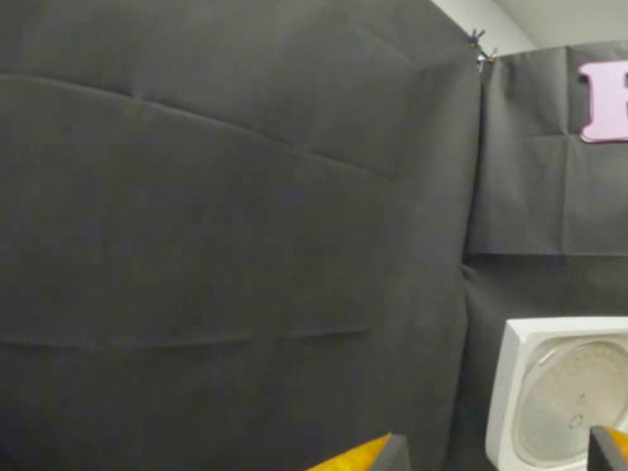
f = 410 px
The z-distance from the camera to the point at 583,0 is 200.2 cm.
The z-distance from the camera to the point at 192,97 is 67.3 cm.
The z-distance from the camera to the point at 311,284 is 83.7 cm.
